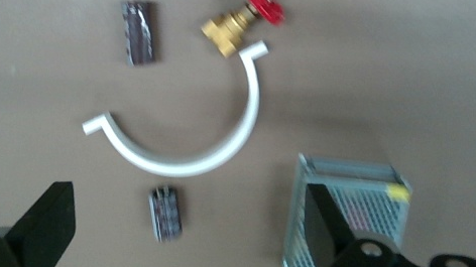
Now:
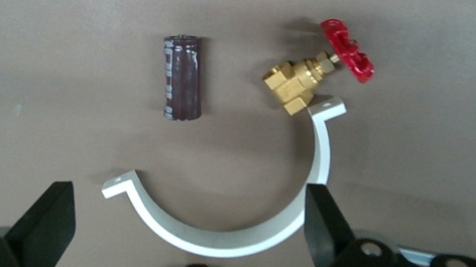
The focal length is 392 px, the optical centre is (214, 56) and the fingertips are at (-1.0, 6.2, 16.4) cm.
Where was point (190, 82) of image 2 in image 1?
[144, 38]
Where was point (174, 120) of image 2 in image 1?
[136, 68]
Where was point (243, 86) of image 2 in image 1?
[188, 36]
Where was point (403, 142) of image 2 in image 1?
[319, 74]
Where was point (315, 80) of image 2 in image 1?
[241, 28]
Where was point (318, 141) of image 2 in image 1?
[248, 77]
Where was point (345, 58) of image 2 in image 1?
[256, 6]
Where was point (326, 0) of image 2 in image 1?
out of view
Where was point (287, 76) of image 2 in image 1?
[219, 26]
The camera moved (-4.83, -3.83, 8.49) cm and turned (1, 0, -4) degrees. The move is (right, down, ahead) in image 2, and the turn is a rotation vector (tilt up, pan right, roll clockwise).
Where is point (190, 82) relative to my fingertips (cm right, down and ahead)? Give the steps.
In image 1: (144, 38)
Lens distortion: small
Corrected for the turn = (144, 38) rotated by (-1, 0, 4) degrees = (145, 40)
Parallax in x = 145 - 190 = -45 px
Pixels from centre = 145 - 214 = -69 px
Depth = (focal length * move right - pixels from centre * move ahead) / parallax = (392 * (-4.83) - (-69) * 8.49) / (-45) = (-1893.36 - (-585.81)) / (-45) = -1307.55 / (-45) = 29.1 cm
Right of the camera = (x - centre x) * depth / focal length = (190 - 214) * 29.1 / 392 = -1.8 cm
Down from the camera = (y - centre y) * depth / focal length = (82 - 56) * 29.1 / 392 = 1.9 cm
Offset = (right, down, depth) - fingertips = (-1.8, 1.9, 29.1) - (-1.0, 6.2, 16.4) = (-0.8, -4.3, 12.7) cm
Between the fingers? no
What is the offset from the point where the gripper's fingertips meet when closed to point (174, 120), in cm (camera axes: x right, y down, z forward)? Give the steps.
In image 1: (136, 68)
Lens distortion: small
Corrected for the turn = (136, 68) rotated by (-1, 0, 4) degrees = (135, 69)
Parallax in y = 69 - 120 = -51 px
Pixels from centre = 69 - 56 = 13 px
Depth = (focal length * move down - pixels from centre * move ahead) / parallax = (392 * (-3.83) - 13 * 8.49) / (-51) = (-1501.36 - 110.37) / (-51) = -1611.73 / (-51) = 31.6 cm
Right of the camera = (x - centre x) * depth / focal length = (174 - 214) * 31.6 / 392 = -3.2 cm
Down from the camera = (y - centre y) * depth / focal length = (120 - 56) * 31.6 / 392 = 5.2 cm
Offset = (right, down, depth) - fingertips = (-3.2, 5.2, 31.6) - (-1.0, 6.2, 16.4) = (-2.2, -1.0, 15.2) cm
Between the fingers? no
